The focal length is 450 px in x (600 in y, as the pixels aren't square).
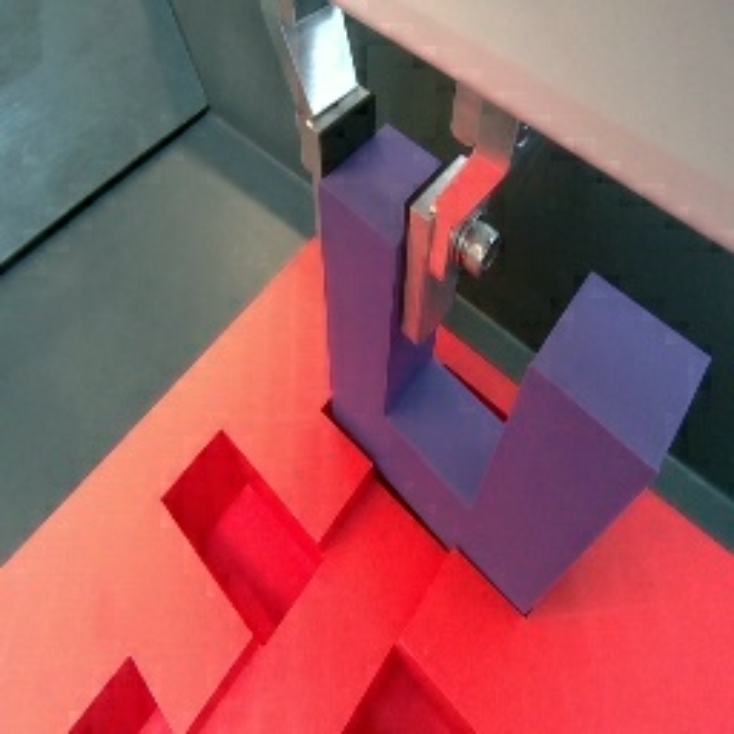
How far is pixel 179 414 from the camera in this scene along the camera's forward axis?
0.680 feet

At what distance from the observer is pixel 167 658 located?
0.532 ft

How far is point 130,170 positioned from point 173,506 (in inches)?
11.00

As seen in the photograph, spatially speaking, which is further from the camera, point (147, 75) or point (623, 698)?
point (147, 75)

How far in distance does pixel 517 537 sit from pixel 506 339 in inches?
5.83

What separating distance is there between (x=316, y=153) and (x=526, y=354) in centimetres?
18.4

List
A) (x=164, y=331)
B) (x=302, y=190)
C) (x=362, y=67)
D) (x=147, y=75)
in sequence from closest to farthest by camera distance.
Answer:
(x=362, y=67)
(x=164, y=331)
(x=302, y=190)
(x=147, y=75)

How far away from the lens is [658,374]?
0.104 m

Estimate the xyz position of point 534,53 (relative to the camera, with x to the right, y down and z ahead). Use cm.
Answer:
(2.6, -3.5, 6.6)

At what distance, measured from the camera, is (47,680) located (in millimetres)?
161

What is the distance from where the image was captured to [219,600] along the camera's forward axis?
0.170 m

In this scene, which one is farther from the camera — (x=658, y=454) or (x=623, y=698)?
(x=623, y=698)

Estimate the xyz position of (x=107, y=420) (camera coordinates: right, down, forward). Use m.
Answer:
(-0.154, 0.025, 0.273)

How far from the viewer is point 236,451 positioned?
8.09 inches

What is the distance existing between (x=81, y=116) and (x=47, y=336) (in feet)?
0.494

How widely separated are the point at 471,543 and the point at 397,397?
0.051 metres

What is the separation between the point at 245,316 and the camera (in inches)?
9.08

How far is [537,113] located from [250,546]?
202mm

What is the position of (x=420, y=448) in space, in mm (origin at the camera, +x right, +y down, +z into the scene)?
(24, 24, 175)

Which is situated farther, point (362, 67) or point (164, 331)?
point (164, 331)

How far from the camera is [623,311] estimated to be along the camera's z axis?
0.369 feet

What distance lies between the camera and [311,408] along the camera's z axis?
0.204 metres

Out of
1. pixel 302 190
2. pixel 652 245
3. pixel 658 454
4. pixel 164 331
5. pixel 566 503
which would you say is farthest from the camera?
pixel 302 190
